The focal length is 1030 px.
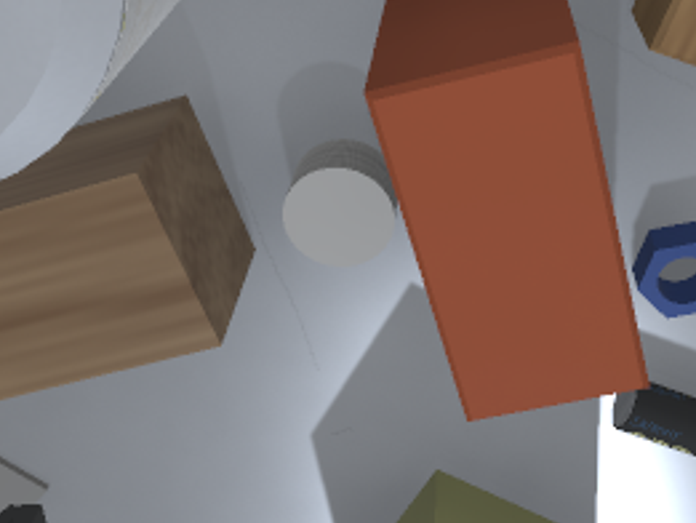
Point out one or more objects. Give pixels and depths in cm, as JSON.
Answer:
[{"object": "nut", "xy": [692, 286], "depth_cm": 24.3}, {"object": "cap", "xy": [340, 204], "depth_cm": 22.8}, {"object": "block", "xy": [505, 190], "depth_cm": 17.6}]

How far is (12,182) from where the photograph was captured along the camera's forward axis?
222mm

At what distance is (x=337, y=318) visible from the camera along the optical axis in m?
0.263

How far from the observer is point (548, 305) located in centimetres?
18.7

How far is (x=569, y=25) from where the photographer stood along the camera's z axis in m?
0.170

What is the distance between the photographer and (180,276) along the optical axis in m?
0.212

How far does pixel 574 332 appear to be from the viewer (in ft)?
0.622
